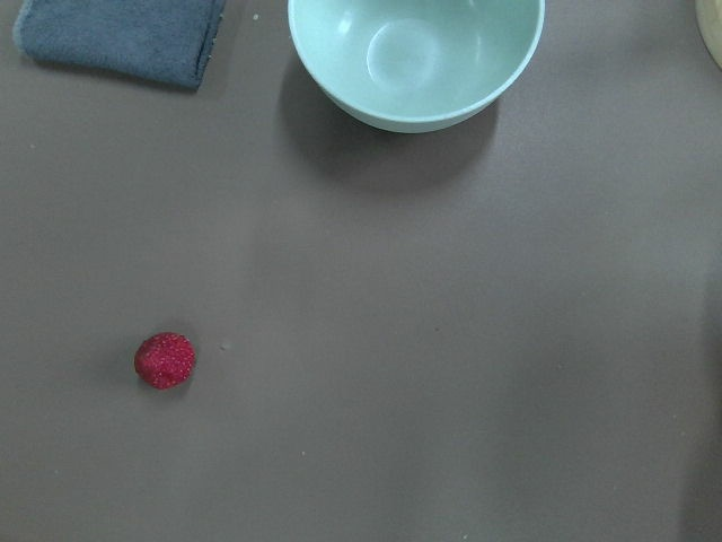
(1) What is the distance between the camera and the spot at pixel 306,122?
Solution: Approximately 12.9 inches.
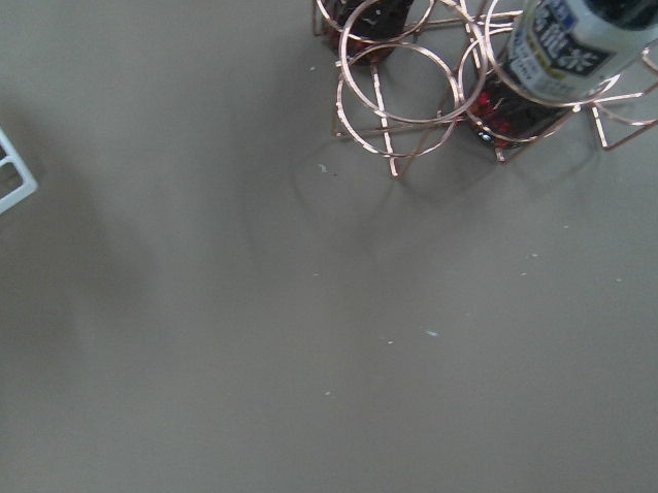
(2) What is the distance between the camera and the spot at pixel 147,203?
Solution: Approximately 14.9 inches.
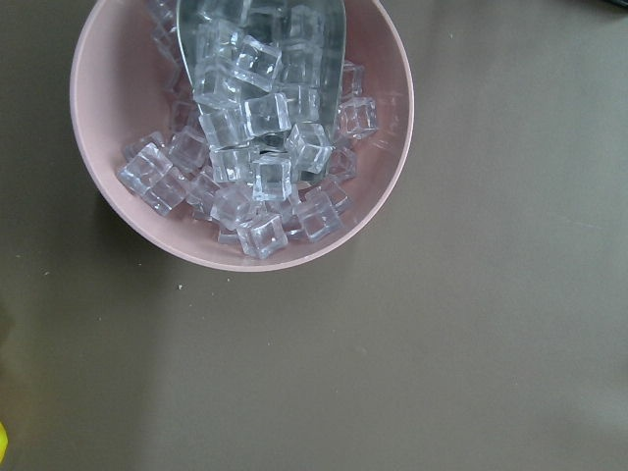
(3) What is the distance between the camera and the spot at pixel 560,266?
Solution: Approximately 15.9 inches.
